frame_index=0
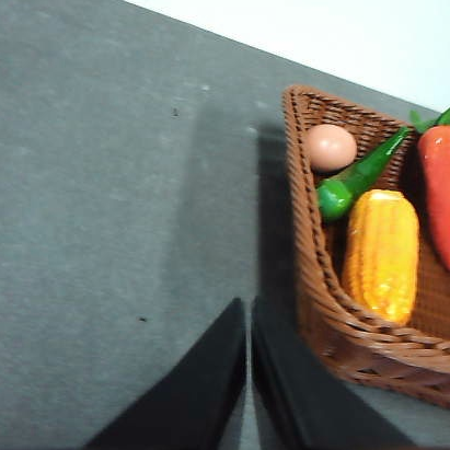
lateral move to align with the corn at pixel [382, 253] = right by 0.079 meters
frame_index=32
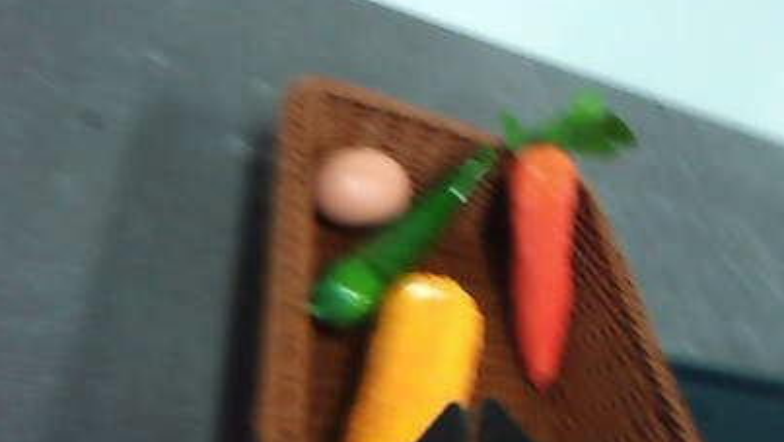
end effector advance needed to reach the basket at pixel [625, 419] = 0.253 meters
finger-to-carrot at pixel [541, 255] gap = 0.359 meters
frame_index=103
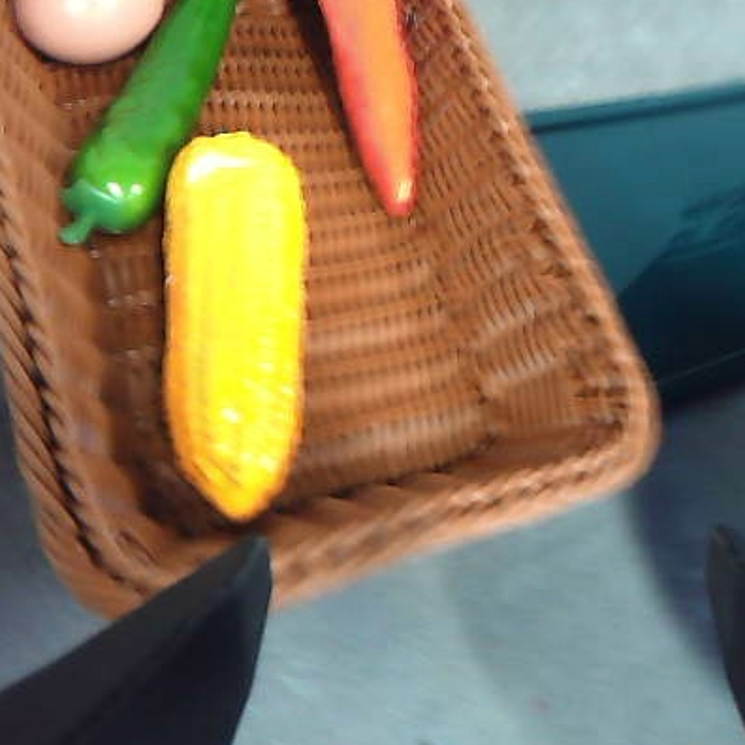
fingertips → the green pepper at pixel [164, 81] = 0.273 meters
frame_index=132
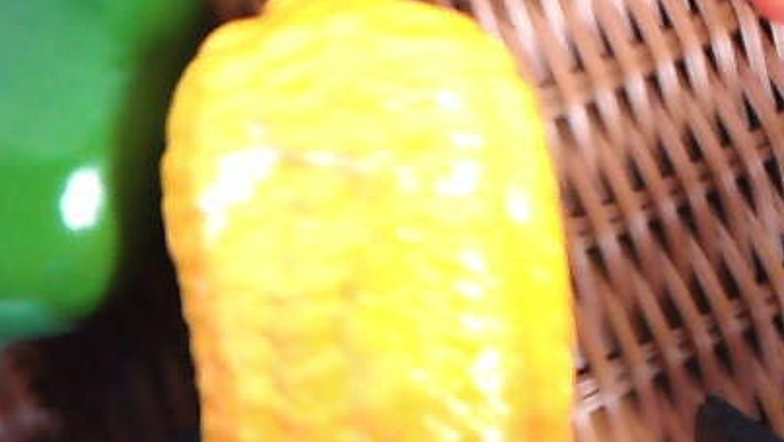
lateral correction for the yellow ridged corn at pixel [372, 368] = left by 0.012 meters
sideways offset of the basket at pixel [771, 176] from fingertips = right by 0.048 meters
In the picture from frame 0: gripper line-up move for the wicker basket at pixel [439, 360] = right by 0.085 meters; down by 0.081 meters
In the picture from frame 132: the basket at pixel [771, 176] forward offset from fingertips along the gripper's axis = 0.033 meters
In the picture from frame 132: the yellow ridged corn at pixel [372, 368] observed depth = 0.092 meters
